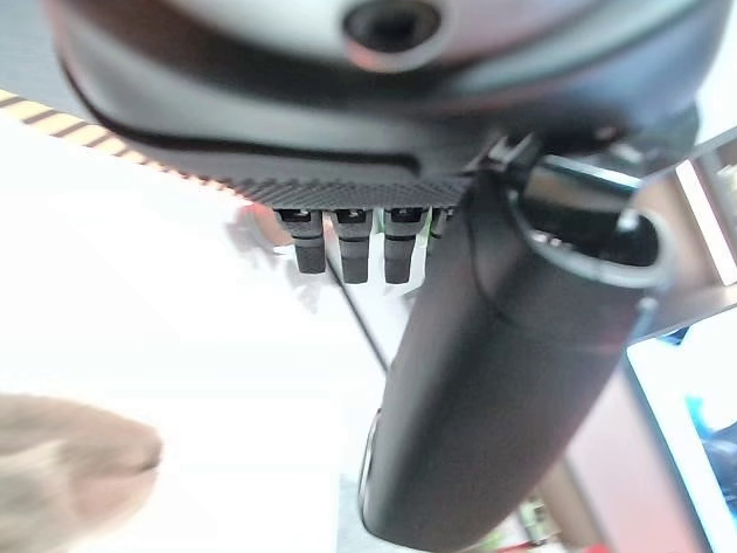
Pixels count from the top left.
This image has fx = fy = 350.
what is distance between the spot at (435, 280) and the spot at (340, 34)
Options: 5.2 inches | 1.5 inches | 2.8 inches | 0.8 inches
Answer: 1.5 inches
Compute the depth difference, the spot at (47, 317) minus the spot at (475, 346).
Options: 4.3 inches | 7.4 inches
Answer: 7.4 inches
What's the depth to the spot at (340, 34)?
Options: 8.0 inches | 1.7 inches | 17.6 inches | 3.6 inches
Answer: 1.7 inches
